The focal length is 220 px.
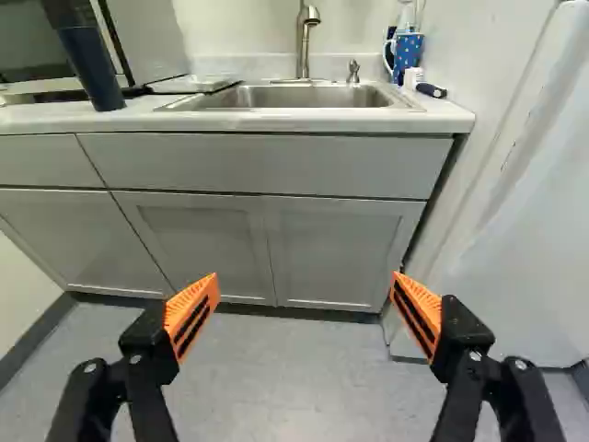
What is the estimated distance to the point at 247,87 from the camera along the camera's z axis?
84.3 cm

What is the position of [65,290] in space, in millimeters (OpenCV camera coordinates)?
(-1138, 287, 1024)

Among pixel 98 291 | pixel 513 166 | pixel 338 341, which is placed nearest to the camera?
pixel 513 166

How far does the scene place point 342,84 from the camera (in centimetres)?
82.6

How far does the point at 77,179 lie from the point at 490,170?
101.6cm

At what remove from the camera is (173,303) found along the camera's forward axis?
13.9 centimetres

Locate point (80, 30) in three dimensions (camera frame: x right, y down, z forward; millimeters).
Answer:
(-466, -420, 429)

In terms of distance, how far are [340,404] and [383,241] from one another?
0.586 metres

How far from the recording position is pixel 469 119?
0.443 metres

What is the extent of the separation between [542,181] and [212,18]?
1162mm

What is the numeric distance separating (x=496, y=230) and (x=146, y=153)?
81.7 centimetres

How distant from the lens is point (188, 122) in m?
0.491

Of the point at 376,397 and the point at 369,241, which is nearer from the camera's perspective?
the point at 369,241

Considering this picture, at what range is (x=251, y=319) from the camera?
989 mm

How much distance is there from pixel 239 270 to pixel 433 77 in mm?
885

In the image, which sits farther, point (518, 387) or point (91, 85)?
point (91, 85)

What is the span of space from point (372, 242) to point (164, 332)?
2.077 feet

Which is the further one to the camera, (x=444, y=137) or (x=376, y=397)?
(x=376, y=397)

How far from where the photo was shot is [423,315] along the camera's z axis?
130mm

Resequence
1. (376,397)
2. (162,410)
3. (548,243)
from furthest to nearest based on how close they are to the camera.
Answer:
(376,397) > (548,243) > (162,410)

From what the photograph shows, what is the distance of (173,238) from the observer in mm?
745

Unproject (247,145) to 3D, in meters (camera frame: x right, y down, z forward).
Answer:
(-0.131, -0.201, 0.514)

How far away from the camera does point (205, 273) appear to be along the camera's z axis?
0.856m
